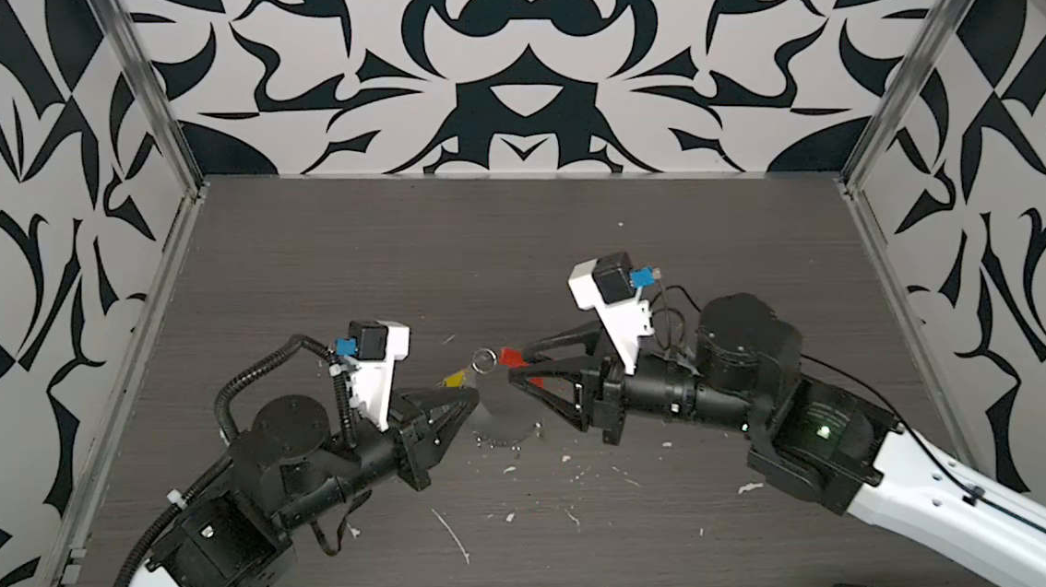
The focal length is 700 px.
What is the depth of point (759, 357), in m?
0.49
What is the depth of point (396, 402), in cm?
62.3
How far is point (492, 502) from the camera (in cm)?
87.5
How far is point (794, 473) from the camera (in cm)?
49.8
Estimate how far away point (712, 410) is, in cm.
54.7
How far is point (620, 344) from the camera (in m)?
0.56
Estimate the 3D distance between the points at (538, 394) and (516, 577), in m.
0.34
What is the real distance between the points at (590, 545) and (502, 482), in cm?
13.1
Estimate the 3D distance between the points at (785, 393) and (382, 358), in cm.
32.6
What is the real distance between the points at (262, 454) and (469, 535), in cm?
42.1
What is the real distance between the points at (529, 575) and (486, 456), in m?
0.16
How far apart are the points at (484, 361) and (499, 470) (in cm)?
28.0
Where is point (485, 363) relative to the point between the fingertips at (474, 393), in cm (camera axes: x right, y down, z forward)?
1.1, -2.9, 0.0
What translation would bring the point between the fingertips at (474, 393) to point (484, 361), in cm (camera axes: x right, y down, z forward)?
1.0, -3.1, 0.1
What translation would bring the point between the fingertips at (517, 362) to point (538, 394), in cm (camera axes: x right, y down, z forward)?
1.7, 2.4, -2.3
